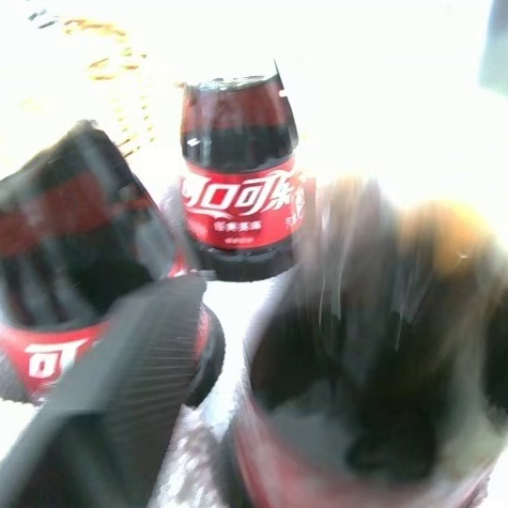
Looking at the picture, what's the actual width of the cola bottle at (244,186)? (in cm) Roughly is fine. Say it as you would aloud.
Four centimetres.
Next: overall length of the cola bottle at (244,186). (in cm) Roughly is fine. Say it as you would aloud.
Eight centimetres.
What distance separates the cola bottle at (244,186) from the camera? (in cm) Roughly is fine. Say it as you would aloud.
Sixteen centimetres.
